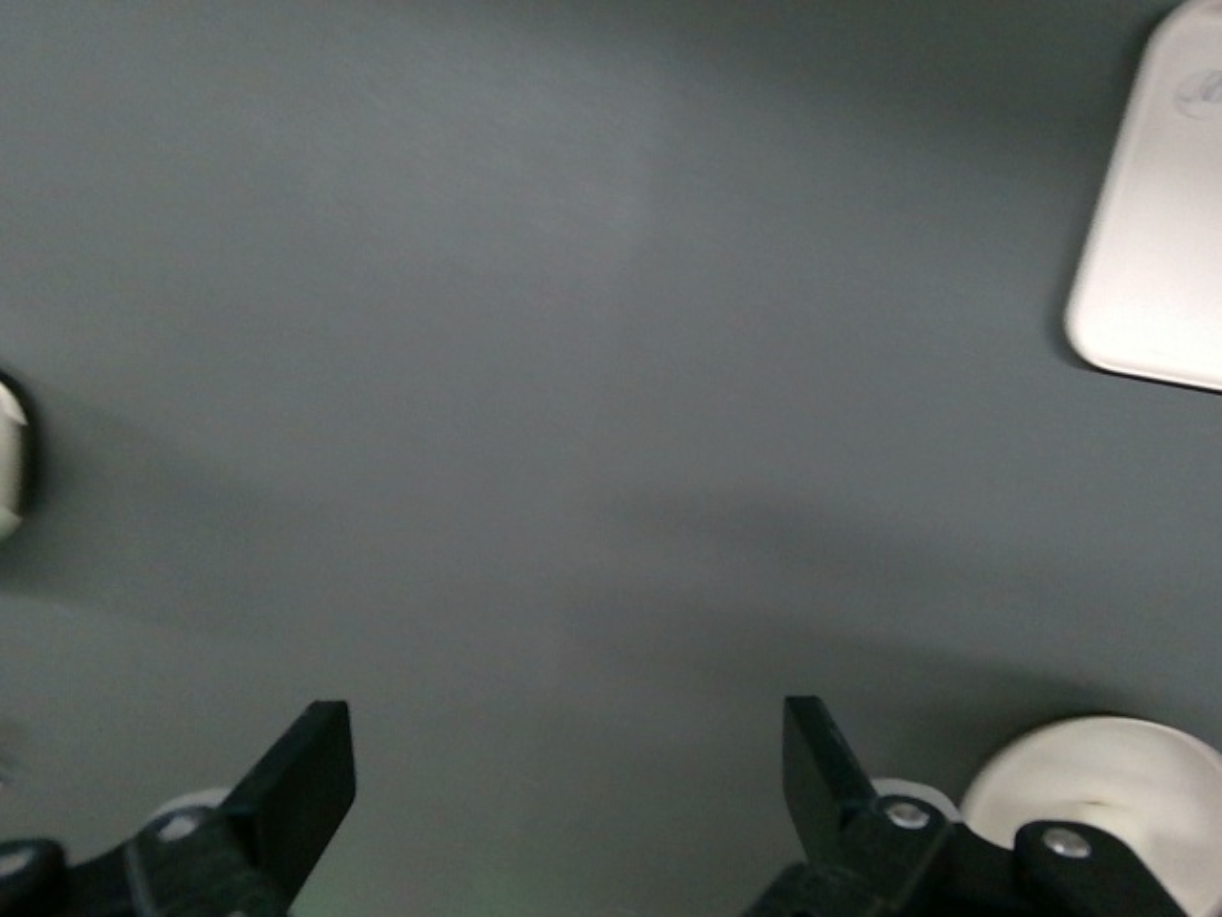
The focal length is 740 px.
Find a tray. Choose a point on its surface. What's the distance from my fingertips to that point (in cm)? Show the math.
Where the fingertips would meet: at (570, 746), depth ≈ 16.4 cm
Tray: at (1156, 213), depth ≈ 46.0 cm
Ahead = object depth − fingertip depth = 46.0 − 16.4 = 29.6 cm
Right of the fingertips ≈ 34.9 cm
Down from the fingertips ≈ -22.1 cm
Total distance = √(ahead² + right² + down²) = √(29.6² + 34.9² + (-22.1)²) = 50.8 cm
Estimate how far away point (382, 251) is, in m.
0.503
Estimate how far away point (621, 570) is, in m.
0.537
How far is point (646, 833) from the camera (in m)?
0.580
